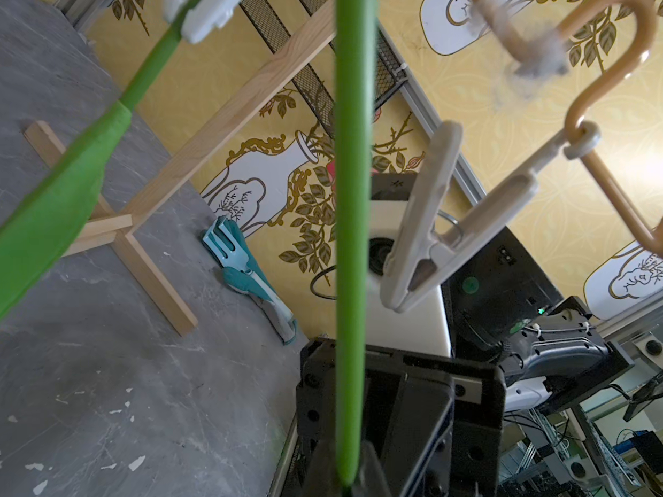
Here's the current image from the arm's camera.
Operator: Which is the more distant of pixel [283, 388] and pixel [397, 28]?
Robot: pixel [397, 28]
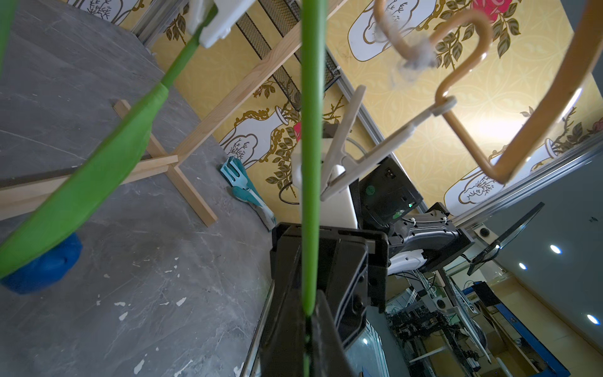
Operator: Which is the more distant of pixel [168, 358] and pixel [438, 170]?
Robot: pixel [438, 170]
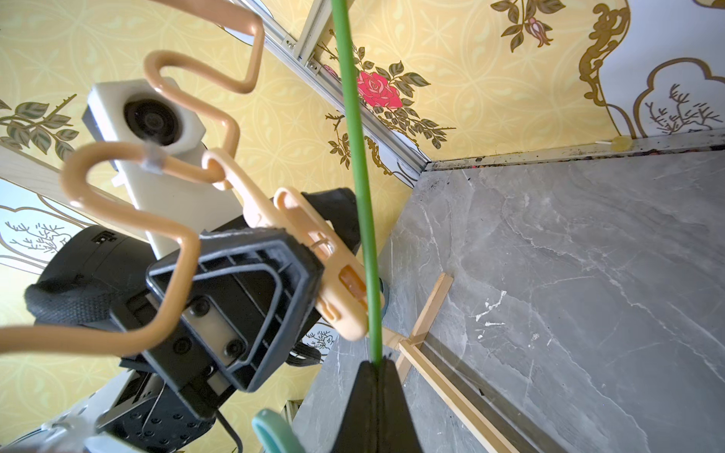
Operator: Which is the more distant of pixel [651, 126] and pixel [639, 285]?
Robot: pixel [651, 126]
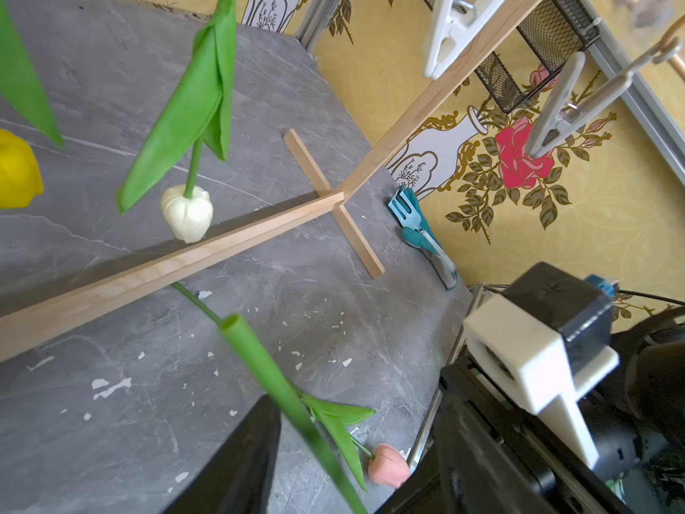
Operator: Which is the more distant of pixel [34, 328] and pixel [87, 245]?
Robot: pixel [87, 245]
